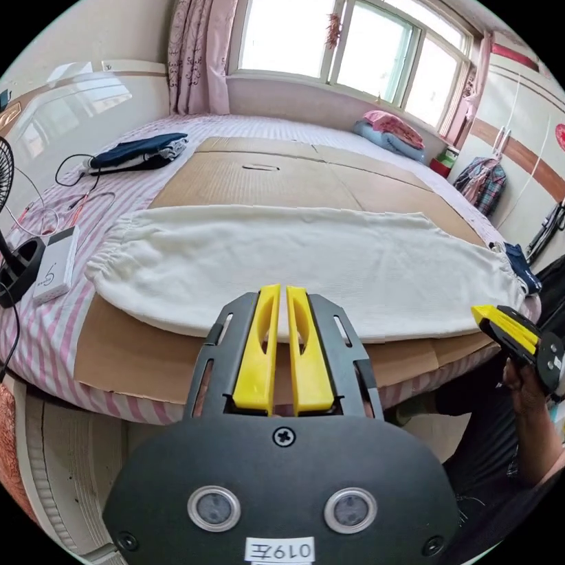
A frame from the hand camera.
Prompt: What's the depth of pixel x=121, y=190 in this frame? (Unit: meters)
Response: around 0.530 meters

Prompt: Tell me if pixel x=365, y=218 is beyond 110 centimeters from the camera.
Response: nope

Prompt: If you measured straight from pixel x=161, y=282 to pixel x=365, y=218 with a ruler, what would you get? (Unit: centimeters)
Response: around 54.2 centimeters

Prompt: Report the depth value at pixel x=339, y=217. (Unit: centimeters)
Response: around 50.6 centimeters

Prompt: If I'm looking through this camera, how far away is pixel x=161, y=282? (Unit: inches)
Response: around 11.3 inches

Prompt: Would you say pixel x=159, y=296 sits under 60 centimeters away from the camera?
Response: yep

